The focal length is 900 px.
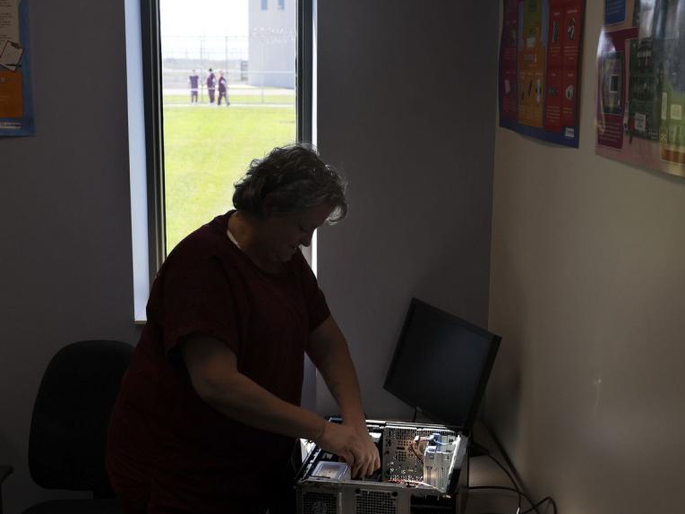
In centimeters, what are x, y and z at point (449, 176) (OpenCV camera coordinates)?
(33, -25, 279)

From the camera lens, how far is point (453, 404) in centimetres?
244

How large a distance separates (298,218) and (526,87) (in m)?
0.82

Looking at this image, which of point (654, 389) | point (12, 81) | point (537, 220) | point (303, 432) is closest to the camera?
point (654, 389)

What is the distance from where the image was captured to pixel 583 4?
1860 millimetres

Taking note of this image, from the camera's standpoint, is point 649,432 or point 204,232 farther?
point 204,232

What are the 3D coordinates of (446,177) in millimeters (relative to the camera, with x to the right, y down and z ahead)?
(320, -244, 2790)

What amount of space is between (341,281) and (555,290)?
2.80 feet

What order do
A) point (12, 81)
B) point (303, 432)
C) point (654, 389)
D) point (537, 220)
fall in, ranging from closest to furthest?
point (654, 389)
point (303, 432)
point (537, 220)
point (12, 81)

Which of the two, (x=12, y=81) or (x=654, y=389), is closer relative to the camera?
(x=654, y=389)

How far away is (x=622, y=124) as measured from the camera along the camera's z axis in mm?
1650

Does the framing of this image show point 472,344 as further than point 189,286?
Yes

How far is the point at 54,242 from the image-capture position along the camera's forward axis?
111 inches

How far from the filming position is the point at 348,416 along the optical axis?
6.81 ft

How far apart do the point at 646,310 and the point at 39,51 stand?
1.96 metres

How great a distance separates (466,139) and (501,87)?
202 millimetres

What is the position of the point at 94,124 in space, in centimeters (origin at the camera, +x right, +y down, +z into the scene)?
(-76, -41, 275)

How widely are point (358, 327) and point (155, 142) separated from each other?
902mm

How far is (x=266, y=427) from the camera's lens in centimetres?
179

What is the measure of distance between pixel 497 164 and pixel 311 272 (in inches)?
35.2

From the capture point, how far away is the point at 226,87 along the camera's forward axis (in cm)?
298

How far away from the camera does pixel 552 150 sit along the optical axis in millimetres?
2146

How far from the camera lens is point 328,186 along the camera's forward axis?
6.07ft
